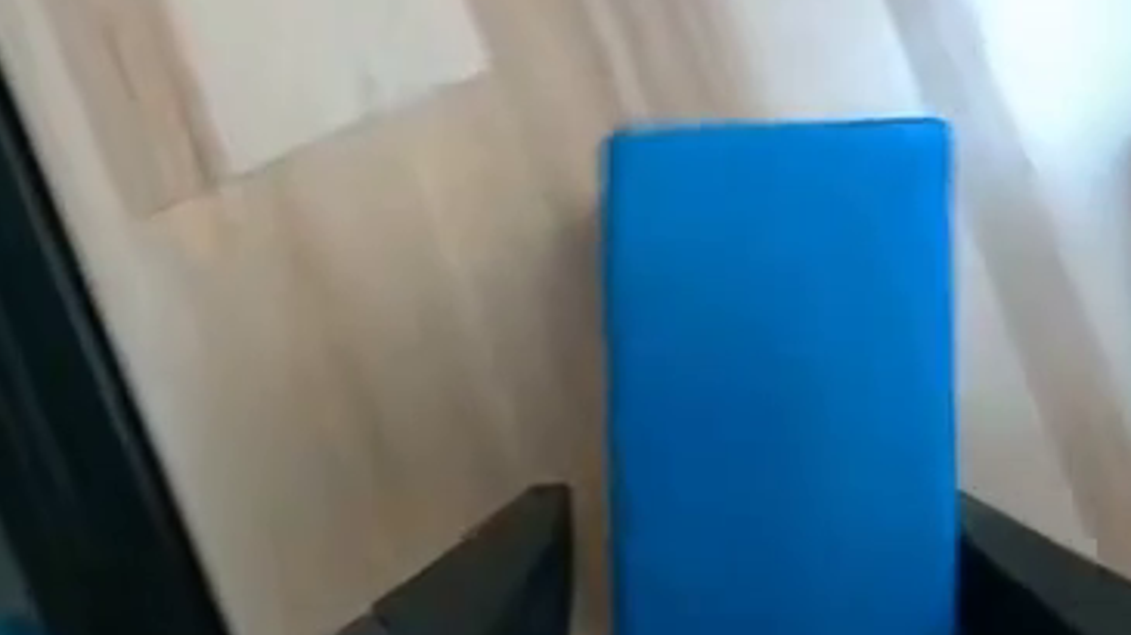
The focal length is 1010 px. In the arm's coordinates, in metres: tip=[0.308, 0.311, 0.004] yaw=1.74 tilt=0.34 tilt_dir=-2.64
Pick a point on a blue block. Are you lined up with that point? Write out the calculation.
Blue block: at (782, 295)
Going straight down, the gripper lands at: (735, 527)
Error right in the image ~ 0.004 m
Error up in the image ~ 0.025 m
Image right, in the arm's axes = (cos(yaw), sin(yaw)) = (cos(1.74), sin(1.74)) = (-0.168, 0.986)
Image up, in the arm's axes = (-sin(yaw), cos(yaw)) = (-0.986, -0.168)
Move = error right * image right + error up * image up = 0.004 * (-0.168, 0.986) + 0.025 * (-0.986, -0.168) = (-0.025, 0.000) m
Target = tip + move = (0.308, 0.311) + (-0.025, 0.000) = (0.283, 0.311) m
Distance to move = sqrt((-0.025)**2 + 0.000**2) = 0.025 m
Lined up (within 0.02 m)? 0.025 >= 0.02, so no
